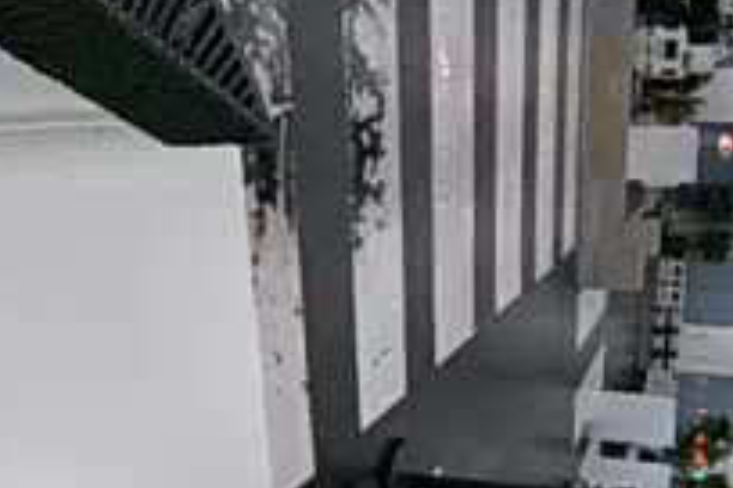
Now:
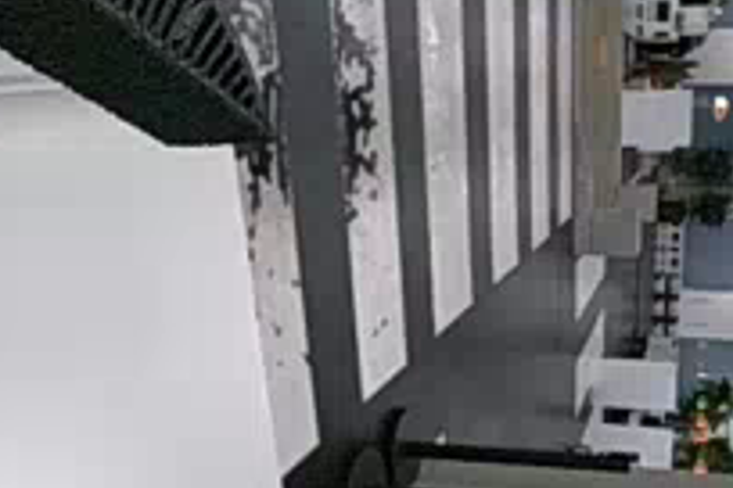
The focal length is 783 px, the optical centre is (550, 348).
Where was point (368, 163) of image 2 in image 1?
[375, 192]
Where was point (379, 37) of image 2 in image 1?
[391, 68]
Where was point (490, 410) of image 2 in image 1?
[488, 442]
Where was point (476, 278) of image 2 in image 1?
[478, 307]
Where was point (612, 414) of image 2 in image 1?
[610, 448]
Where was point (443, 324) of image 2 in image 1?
[444, 354]
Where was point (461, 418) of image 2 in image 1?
[460, 446]
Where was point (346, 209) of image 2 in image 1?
[352, 238]
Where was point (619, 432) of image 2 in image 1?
[616, 466]
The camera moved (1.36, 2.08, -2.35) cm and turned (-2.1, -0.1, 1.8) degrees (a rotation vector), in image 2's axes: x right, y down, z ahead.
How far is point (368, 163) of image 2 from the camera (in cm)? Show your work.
Same point in image 1: (375, 192)
Lens distortion: small
With the camera's turn undone = (375, 192) rotated by (2.1, 0.1, -1.8) degrees = (370, 168)
Shift in y = 168 - 163 = 5 px, too small to triangulate
Depth ~ 260.4 cm
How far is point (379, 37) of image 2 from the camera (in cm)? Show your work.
Same point in image 1: (391, 68)
Lens distortion: small
With the camera's turn undone = (391, 68) rotated by (2.1, 0.1, -1.8) degrees = (381, 41)
Shift in y = 41 - 37 = 4 px, too small to triangulate
Depth ~ 262.7 cm
